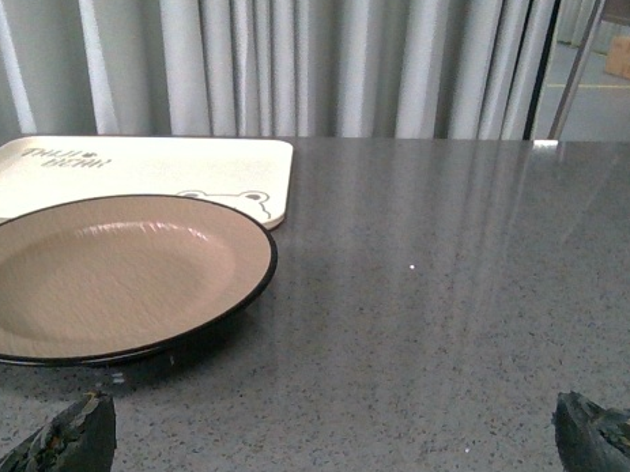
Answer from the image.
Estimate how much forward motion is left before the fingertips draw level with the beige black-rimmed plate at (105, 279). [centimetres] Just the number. 26.4
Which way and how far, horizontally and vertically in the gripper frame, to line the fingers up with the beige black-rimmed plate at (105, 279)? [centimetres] left 13.4, down 12.2
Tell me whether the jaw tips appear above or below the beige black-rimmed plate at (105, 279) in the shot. below
